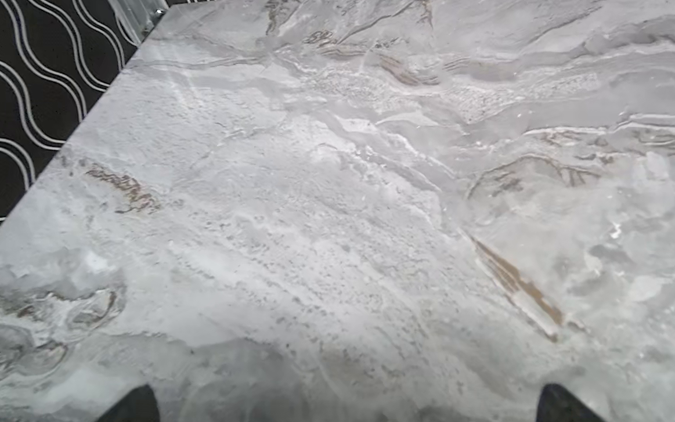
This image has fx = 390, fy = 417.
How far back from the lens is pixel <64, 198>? 25.1 cm
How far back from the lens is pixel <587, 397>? 13.6 cm
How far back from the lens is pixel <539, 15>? 28.5 cm
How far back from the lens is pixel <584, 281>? 16.1 cm
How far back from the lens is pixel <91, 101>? 38.6 cm
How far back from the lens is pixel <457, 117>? 23.4 cm
